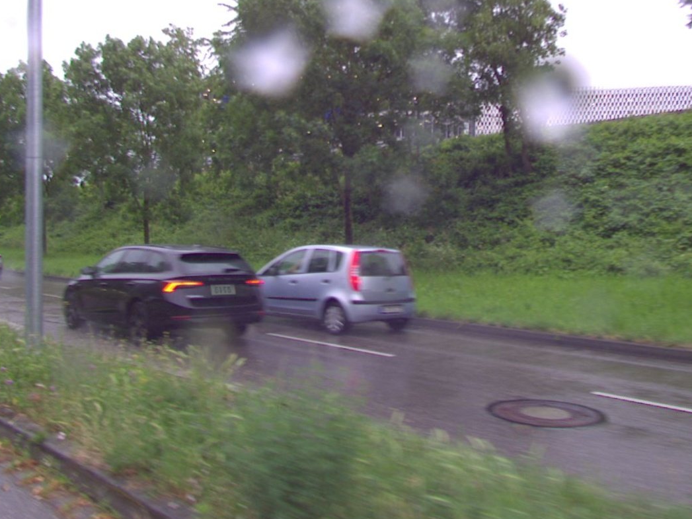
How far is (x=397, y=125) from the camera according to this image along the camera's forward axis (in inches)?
736

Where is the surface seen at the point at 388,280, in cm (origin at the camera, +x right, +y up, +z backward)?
(66, -32, -1021)

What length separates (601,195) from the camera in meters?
21.8

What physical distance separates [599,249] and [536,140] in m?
7.79

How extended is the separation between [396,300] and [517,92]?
551 inches

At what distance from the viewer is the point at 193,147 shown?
33273 mm

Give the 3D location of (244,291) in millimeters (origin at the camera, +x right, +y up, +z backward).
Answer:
(-1300, -394, -8669)

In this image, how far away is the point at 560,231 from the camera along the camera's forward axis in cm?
2113

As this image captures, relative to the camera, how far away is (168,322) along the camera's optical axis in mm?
9154

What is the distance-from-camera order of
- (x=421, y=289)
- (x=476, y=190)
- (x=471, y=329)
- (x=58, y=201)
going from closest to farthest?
(x=421, y=289)
(x=471, y=329)
(x=476, y=190)
(x=58, y=201)

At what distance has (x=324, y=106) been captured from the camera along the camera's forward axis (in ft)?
58.9

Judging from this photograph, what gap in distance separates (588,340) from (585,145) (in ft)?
57.3

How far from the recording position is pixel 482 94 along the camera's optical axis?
914 inches

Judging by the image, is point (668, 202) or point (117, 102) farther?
point (117, 102)

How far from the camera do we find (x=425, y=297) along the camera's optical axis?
1042 centimetres

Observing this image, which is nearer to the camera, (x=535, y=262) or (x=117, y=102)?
(x=535, y=262)

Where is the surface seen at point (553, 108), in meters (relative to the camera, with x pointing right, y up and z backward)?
(8.00, 5.63, -24.71)

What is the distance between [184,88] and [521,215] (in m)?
18.0

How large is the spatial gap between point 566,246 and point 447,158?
14518mm

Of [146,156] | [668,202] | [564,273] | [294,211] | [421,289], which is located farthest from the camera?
[294,211]

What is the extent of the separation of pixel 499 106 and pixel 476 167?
281cm

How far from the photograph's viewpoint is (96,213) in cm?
5549

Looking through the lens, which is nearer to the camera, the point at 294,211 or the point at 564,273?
the point at 564,273
